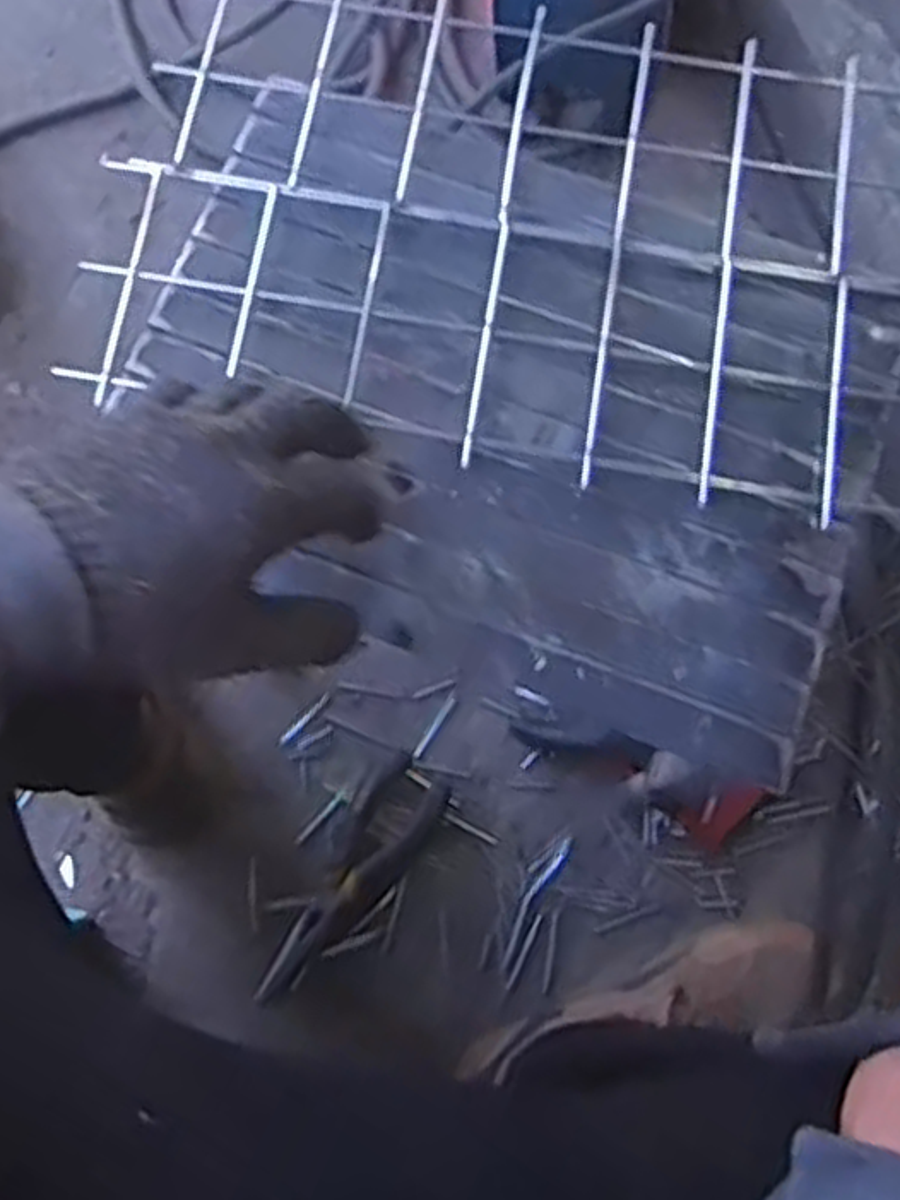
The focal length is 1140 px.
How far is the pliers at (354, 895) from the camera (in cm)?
83.6
